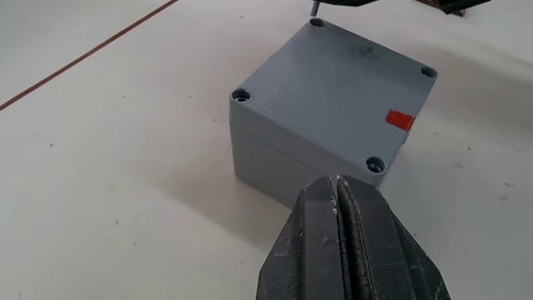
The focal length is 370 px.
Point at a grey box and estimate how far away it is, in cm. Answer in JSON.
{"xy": [331, 105], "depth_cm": 15.7}
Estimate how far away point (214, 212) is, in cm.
17.9
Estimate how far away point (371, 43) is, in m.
0.185
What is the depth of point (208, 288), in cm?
15.8
